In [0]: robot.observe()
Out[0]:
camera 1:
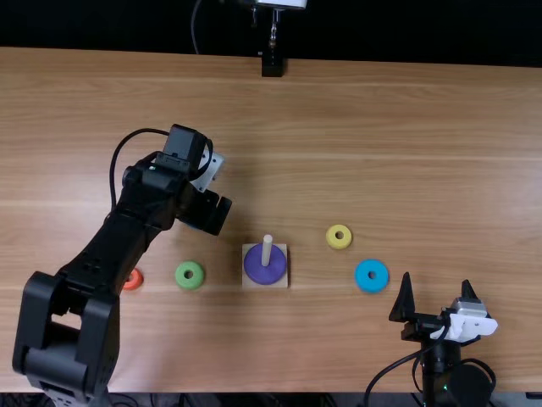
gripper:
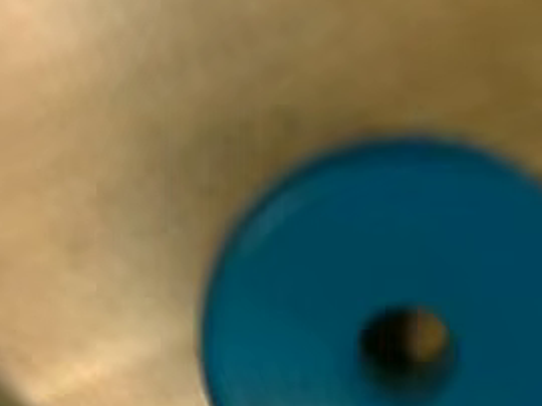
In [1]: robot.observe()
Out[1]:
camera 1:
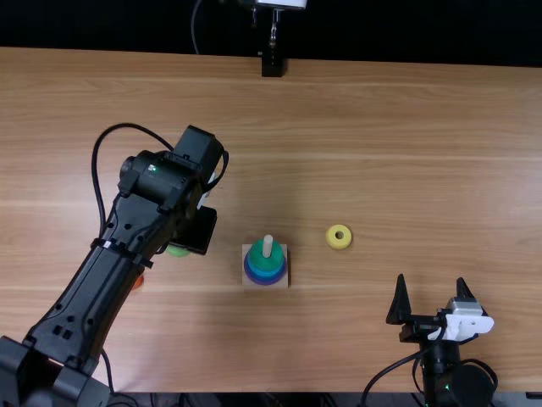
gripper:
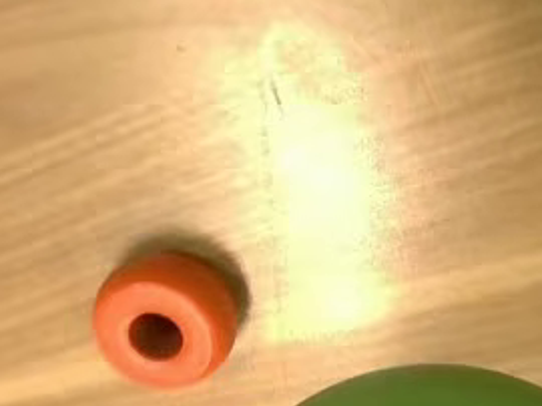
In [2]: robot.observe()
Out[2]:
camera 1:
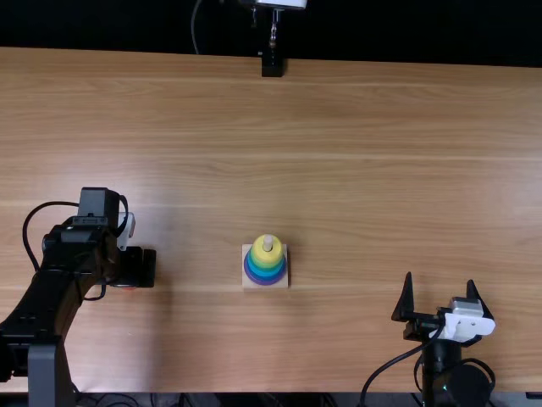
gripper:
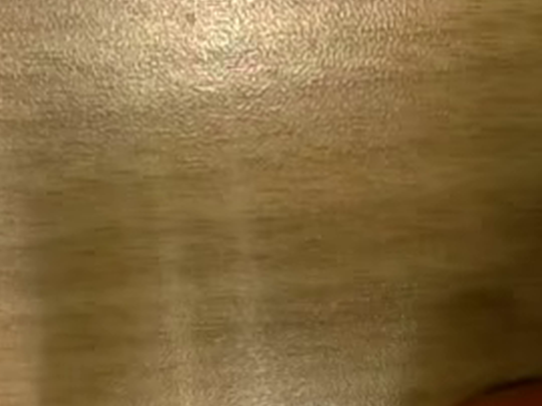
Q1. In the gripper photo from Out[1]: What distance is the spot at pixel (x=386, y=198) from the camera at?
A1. 23.3 cm

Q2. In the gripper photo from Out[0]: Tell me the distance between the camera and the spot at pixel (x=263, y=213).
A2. 12.3 cm

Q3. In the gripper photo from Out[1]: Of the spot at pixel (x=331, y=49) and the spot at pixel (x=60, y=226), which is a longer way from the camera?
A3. The spot at pixel (x=60, y=226)

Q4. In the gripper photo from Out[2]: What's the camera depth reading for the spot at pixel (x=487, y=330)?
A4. 8.7 cm

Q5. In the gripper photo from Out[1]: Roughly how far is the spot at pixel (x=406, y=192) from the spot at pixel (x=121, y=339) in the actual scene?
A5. 9.7 cm

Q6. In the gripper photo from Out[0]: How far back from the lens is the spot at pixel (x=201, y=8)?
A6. 13.5 cm

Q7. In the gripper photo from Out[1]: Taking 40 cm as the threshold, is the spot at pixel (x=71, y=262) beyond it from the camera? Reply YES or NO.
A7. NO

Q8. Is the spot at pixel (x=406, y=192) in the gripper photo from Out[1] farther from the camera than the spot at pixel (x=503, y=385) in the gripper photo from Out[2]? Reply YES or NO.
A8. YES

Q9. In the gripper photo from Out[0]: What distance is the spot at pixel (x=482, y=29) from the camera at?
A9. 12.9 cm

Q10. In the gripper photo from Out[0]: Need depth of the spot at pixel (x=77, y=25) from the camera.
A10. 13.9 cm

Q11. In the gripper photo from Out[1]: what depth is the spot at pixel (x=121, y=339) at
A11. 25.0 cm

